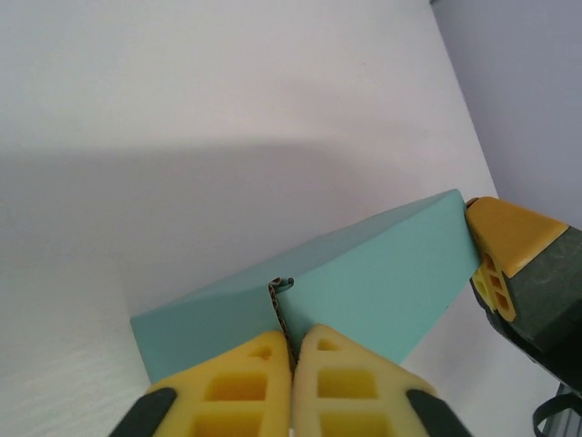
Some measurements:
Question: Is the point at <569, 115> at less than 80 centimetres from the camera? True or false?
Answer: True

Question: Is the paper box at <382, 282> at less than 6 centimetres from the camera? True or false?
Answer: False

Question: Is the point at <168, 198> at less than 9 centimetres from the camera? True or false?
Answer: False

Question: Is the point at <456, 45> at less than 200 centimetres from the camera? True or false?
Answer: True

